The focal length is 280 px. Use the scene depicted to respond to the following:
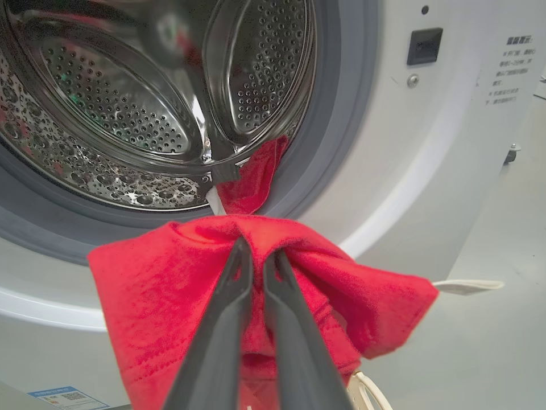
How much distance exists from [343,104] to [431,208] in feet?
0.47

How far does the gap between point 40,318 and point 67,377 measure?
0.479 ft

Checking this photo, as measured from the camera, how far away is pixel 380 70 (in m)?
0.20

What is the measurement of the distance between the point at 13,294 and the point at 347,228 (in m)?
0.33

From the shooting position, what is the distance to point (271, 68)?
0.51 meters

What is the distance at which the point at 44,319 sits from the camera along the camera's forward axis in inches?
10.25

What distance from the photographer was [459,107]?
0.21 metres

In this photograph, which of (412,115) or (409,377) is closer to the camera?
(412,115)

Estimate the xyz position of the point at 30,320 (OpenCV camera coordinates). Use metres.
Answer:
(-0.244, 0.116, 0.258)

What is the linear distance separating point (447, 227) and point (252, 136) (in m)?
0.41

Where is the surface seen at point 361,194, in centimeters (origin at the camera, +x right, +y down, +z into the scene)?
(7.8, -0.9, 25.1)

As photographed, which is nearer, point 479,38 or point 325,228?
point 479,38

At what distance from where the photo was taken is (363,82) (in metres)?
0.20

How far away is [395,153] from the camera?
0.759 ft

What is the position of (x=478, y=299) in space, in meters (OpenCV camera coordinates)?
(0.471, 0.218, 0.634)

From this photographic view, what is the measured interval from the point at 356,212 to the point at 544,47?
17.3 cm

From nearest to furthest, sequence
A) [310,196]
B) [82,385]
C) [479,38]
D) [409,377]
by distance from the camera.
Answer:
[479,38] < [310,196] < [82,385] < [409,377]

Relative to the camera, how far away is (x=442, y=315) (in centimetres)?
59.2

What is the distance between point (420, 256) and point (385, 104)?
195mm

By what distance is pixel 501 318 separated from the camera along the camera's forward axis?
1.979ft

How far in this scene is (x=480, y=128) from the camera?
0.22 metres

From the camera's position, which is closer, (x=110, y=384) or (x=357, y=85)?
(x=357, y=85)

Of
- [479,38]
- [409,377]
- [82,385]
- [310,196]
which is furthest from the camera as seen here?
[409,377]
